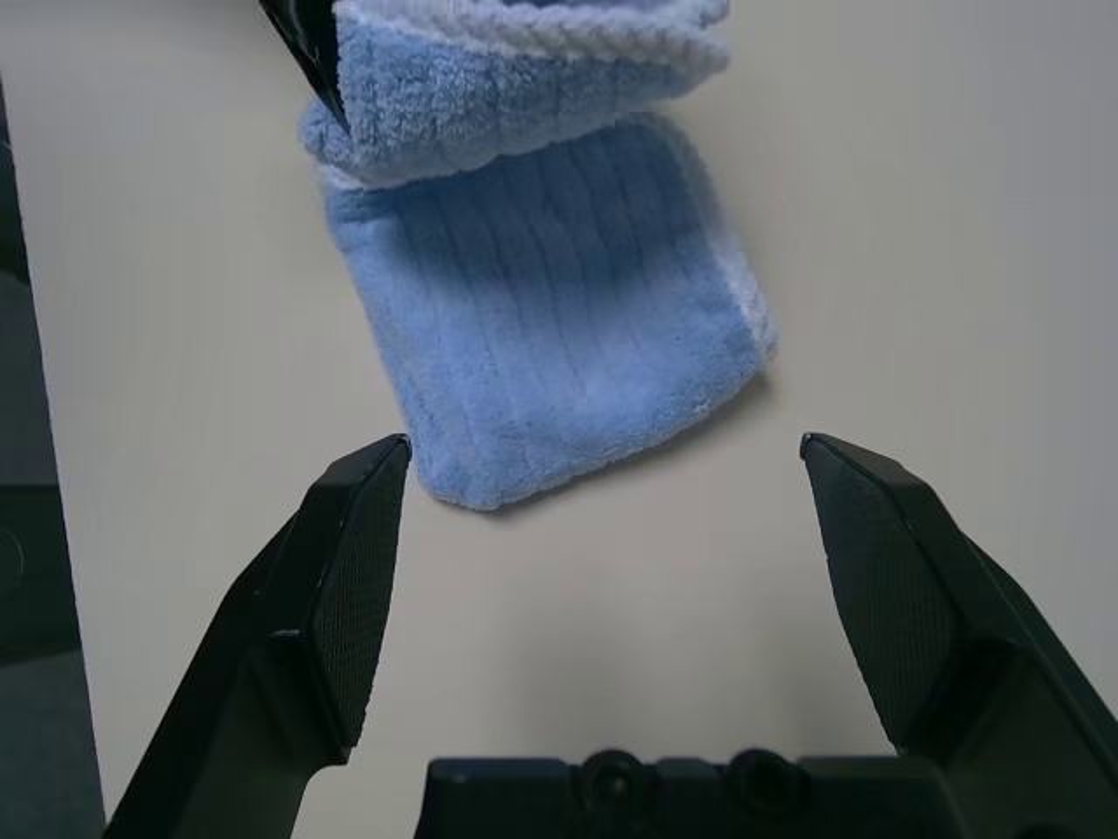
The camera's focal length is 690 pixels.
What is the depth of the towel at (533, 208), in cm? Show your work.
Actual size ≈ 13.2 cm
Opposite edges: (347, 264), (699, 160)
Apparent size = sqrt((699 - 347)^2 + (264 - 160)^2) = 367 px
Distance = focal length * actual size / apparent size = 690 * 13.2 / 367 = 24.8 cm
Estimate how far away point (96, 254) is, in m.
0.269
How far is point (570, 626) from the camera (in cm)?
25.0
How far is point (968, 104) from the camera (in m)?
0.279
